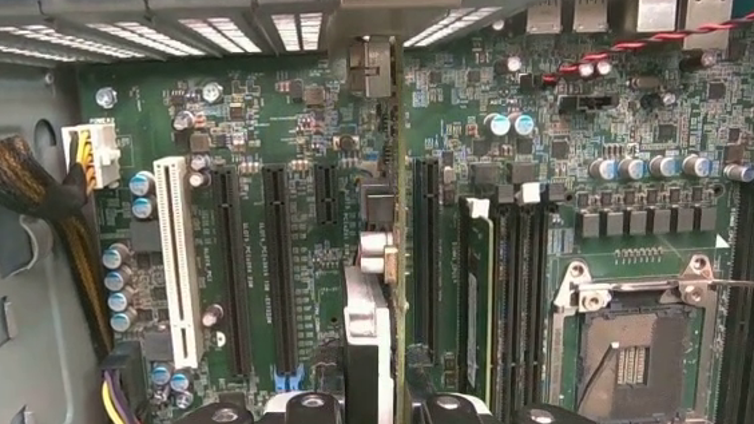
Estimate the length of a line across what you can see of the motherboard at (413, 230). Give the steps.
Physical size ≈ 27.5 cm
Endpoints: (99, 225), (734, 236)
Size in pixels = √((734 − 99)² + (236 − 225)²) = 635 px
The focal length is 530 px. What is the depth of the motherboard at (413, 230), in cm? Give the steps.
Depth = focal length × physical size / size in pixels = 530 × 27.5 / 635 = 23.0 cm
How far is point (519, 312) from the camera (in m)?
0.230
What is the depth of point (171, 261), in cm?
20.9
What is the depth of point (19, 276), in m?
0.174
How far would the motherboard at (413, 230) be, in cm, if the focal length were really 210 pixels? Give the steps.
Depth = focal length × physical size / size in pixels = 210 × 27.5 / 635 = 9.1 cm
